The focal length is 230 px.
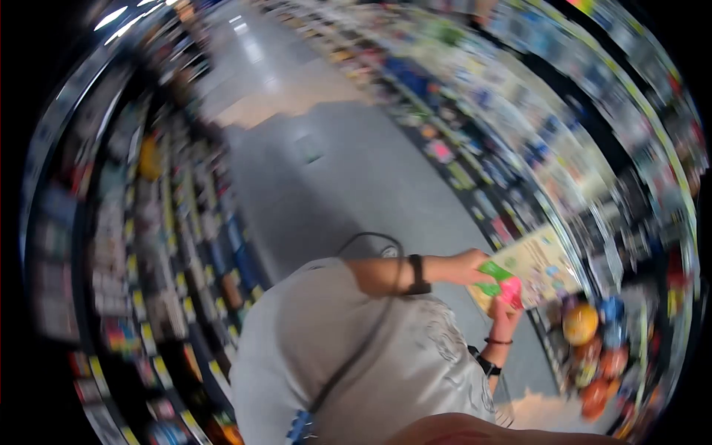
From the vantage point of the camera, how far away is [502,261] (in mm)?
363

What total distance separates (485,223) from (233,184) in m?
1.911

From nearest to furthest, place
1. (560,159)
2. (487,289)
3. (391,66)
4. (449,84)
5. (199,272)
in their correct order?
(487,289)
(560,159)
(199,272)
(449,84)
(391,66)

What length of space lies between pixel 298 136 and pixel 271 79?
44.26 inches

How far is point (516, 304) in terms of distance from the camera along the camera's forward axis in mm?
374

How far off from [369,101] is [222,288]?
1679 millimetres

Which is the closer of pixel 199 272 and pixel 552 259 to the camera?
pixel 552 259

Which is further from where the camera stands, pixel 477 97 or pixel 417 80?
pixel 417 80

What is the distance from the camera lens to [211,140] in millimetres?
1515

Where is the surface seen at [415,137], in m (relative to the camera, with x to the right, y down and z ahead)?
(0.359, -0.656, 1.592)

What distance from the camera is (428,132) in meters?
1.446

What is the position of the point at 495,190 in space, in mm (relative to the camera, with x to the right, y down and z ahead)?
(753, -206, 1182)

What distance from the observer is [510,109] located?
0.806 metres

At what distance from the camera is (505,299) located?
38.7 cm

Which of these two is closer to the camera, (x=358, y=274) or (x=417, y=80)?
(x=358, y=274)

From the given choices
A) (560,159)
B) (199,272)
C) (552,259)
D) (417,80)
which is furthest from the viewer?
(417,80)

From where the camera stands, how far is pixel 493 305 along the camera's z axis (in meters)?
0.408

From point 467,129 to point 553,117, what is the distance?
569 mm

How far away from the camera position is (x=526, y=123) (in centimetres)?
78.0

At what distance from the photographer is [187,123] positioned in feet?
3.887

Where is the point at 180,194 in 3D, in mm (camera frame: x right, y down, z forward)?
(-1042, -174, 949)

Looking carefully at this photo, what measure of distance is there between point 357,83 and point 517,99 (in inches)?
53.08

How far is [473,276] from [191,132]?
1915mm
